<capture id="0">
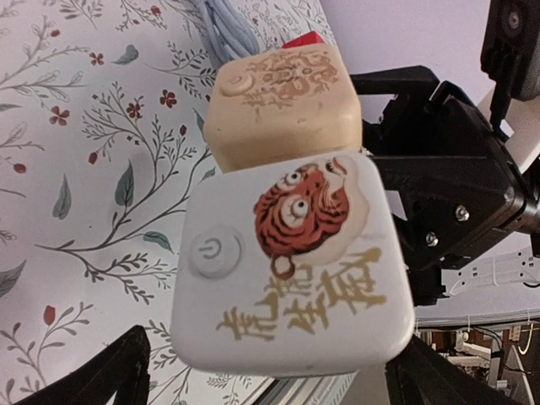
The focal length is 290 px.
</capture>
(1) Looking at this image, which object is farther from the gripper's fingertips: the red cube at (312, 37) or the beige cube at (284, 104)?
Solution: red cube
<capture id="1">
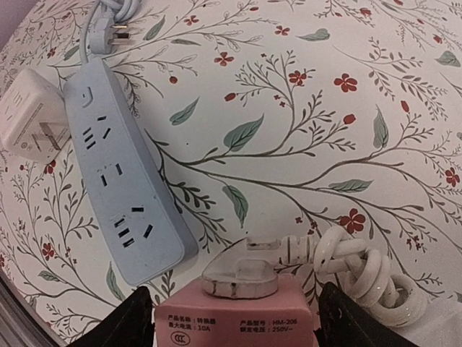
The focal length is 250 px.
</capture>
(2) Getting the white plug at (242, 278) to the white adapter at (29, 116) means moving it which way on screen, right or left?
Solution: left
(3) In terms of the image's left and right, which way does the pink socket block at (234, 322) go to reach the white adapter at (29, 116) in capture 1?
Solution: left
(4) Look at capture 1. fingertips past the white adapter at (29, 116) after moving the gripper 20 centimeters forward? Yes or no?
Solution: Yes
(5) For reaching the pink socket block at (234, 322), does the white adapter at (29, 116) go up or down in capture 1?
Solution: down
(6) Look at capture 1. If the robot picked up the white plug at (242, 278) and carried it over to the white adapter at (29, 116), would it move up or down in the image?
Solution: up
